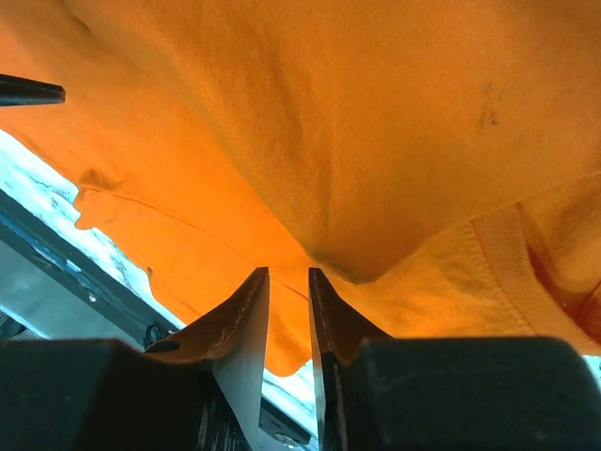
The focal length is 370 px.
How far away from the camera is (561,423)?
3.0 cm

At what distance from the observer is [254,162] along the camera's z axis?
12.3 centimetres

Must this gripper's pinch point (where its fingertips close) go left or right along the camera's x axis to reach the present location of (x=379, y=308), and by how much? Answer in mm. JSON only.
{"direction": "right", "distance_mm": 44}

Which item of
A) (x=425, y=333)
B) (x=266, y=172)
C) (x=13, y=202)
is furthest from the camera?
(x=13, y=202)

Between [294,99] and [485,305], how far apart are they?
108 millimetres

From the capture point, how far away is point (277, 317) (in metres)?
0.229

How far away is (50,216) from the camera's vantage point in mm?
299

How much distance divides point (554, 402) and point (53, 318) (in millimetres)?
689

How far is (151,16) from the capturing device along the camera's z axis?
0.103 metres

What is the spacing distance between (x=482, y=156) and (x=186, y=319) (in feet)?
0.853

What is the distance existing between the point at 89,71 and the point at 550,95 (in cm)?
17.4

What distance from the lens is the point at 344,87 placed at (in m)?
0.110

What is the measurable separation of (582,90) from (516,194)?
0.034 metres

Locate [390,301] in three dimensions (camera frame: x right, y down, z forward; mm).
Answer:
(41, 35, 175)

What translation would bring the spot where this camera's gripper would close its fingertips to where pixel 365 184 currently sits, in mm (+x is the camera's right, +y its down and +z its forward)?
(28, -34, -21)

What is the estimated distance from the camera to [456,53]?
9.2 centimetres

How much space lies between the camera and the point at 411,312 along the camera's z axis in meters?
0.174

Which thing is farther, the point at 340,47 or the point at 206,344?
the point at 340,47

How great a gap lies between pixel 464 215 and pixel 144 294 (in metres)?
0.291

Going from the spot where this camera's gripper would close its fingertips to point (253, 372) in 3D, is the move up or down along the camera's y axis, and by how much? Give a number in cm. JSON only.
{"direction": "down", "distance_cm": 2.4}

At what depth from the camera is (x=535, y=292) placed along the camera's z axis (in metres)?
0.125

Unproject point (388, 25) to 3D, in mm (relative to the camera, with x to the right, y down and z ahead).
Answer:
(22, -52, 94)

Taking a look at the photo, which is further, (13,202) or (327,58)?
(13,202)

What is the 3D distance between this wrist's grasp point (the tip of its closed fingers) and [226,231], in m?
0.059

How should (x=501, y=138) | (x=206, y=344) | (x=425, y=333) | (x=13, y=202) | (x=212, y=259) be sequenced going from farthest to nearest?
1. (x=13, y=202)
2. (x=212, y=259)
3. (x=425, y=333)
4. (x=501, y=138)
5. (x=206, y=344)

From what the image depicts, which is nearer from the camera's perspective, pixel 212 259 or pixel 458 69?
pixel 458 69

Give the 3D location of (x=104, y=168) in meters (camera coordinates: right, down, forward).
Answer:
(-0.113, -0.033, 0.208)
